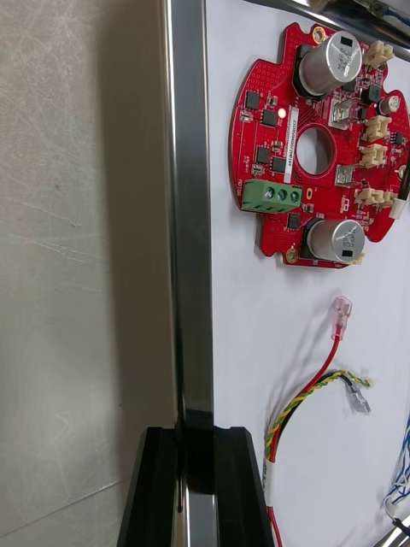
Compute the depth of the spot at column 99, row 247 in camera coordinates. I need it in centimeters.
about 11.1 centimeters
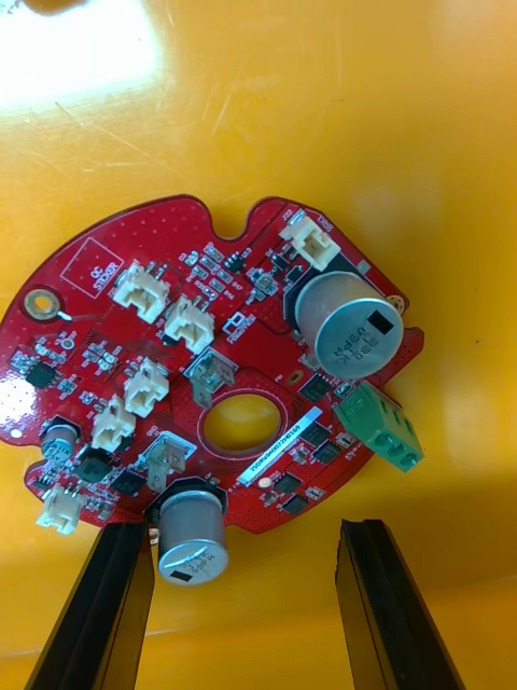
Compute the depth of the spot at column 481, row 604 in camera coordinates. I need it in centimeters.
about 13.1 centimeters
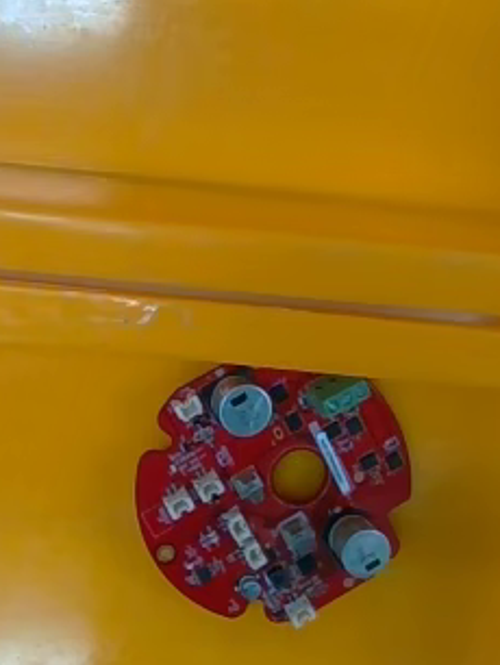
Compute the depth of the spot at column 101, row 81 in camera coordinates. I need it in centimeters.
about 25.1 centimeters
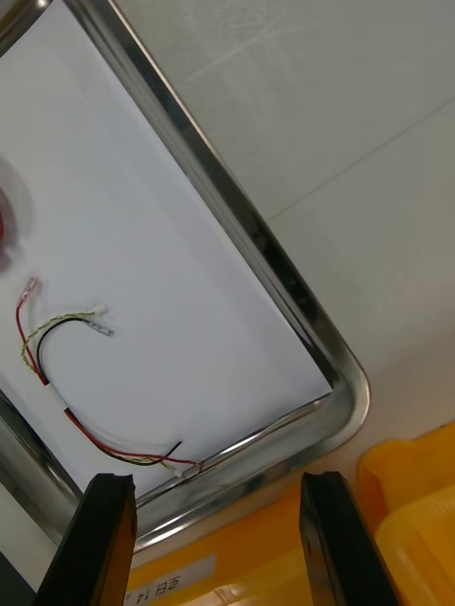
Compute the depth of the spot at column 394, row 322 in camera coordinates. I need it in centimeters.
about 24.5 centimeters
